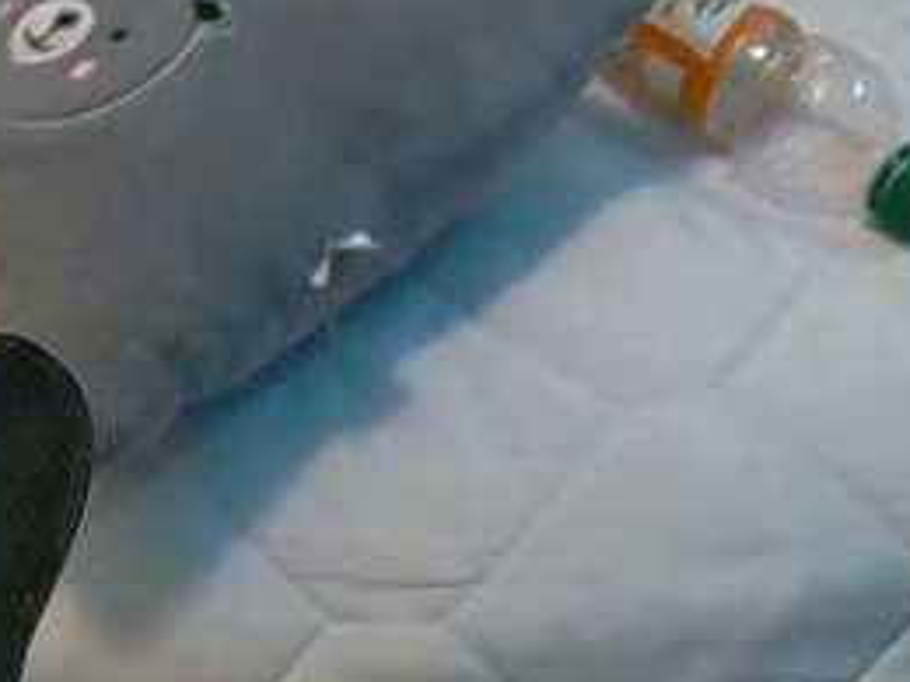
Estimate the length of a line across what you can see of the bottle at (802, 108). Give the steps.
True size ≈ 6.0 cm
Edges: (743, 184), (849, 50)
Apparent size = √((849 - 743)² + (184 - 50)²) = 171 px
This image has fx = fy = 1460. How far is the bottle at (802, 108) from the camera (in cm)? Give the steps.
Depth = focal length × true size / apparent size = 1460 × 6.0 / 171 = 51.2 cm
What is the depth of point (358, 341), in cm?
47.8
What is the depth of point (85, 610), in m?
0.431
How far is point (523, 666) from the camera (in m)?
0.429
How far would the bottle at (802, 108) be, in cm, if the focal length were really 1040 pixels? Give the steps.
Depth = focal length × true size / apparent size = 1040 × 6.0 / 171 = 36.5 cm
